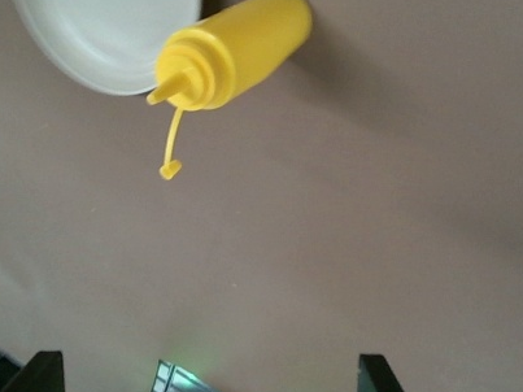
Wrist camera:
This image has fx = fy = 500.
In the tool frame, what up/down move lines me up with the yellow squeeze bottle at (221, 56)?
11.3 cm up
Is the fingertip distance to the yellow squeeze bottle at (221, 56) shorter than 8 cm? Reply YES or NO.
NO
